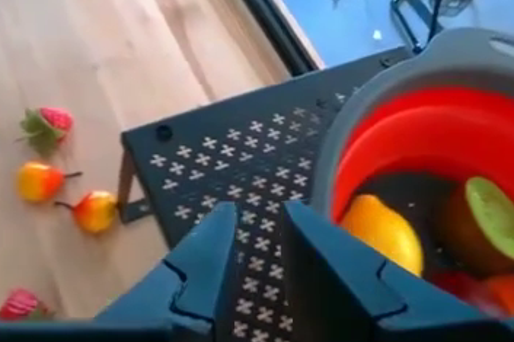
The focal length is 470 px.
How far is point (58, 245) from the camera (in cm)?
35.8
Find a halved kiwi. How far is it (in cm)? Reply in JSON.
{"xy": [481, 229], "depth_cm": 23.2}
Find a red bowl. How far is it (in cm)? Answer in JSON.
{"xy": [452, 131], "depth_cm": 25.3}
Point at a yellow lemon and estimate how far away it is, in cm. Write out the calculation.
Position in the image: (372, 221)
Endpoints: (349, 206), (422, 253)
Size in pixels = sqrt((422 - 349)**2 + (253 - 206)**2) = 87 px
Real size ~ 3.9 cm
Depth = focal length * real size / size in pixels = 470 * 3.9 / 87 = 21.1 cm
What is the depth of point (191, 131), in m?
0.273
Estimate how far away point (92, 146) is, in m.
0.403
